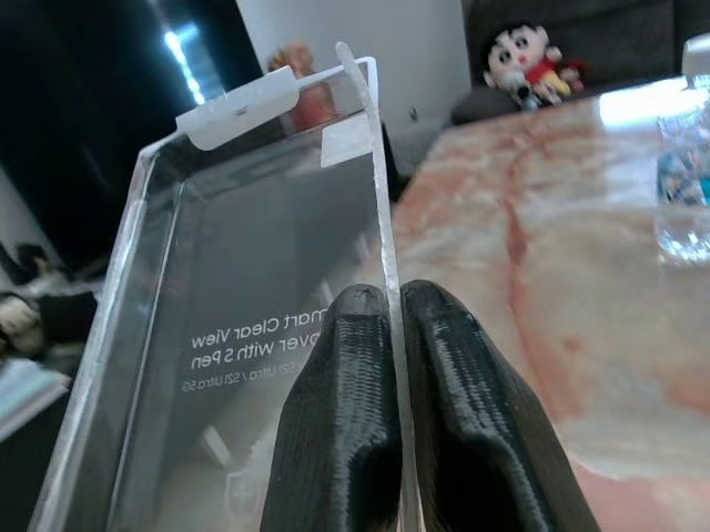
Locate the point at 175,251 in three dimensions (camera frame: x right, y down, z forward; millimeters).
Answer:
(-60, -4, 146)

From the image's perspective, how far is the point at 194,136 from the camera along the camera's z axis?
0.158 metres

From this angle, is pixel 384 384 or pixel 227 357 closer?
pixel 384 384

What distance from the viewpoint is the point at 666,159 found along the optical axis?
291 mm

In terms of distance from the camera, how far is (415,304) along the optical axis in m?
0.079

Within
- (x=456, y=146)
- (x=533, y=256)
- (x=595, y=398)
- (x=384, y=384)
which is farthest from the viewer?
(x=456, y=146)

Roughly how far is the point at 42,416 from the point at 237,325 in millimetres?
787

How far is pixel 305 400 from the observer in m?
0.062

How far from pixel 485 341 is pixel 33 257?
48.64 inches

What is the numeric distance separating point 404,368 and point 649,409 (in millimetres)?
208

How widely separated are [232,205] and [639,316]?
0.844 feet

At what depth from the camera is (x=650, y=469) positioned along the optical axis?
7.77 inches

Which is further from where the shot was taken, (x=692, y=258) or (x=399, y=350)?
(x=692, y=258)

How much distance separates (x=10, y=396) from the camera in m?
0.677

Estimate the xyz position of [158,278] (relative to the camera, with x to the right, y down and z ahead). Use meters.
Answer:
(-0.063, 0.005, 0.139)

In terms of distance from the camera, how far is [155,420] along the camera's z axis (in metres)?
0.113

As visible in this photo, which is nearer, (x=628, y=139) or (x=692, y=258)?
(x=692, y=258)

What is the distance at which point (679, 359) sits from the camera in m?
0.243

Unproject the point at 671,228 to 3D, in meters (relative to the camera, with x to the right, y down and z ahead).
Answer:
(0.213, -0.023, 0.306)

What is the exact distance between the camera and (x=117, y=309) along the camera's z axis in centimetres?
12.7

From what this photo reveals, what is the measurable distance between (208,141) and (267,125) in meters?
0.022

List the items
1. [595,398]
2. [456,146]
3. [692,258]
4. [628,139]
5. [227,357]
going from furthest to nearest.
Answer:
[456,146]
[628,139]
[692,258]
[595,398]
[227,357]

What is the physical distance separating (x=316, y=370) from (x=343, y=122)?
10.9 centimetres
